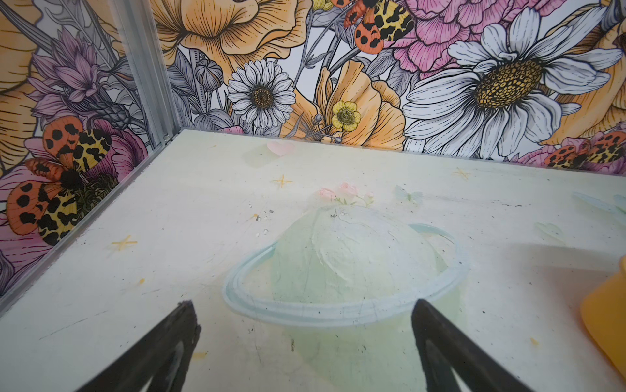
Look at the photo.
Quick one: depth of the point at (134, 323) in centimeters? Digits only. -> 17.7
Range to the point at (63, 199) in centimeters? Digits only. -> 26.7
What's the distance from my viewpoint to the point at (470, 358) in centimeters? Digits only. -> 6.6
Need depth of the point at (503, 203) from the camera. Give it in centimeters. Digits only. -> 35.5
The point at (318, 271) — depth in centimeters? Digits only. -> 22.5
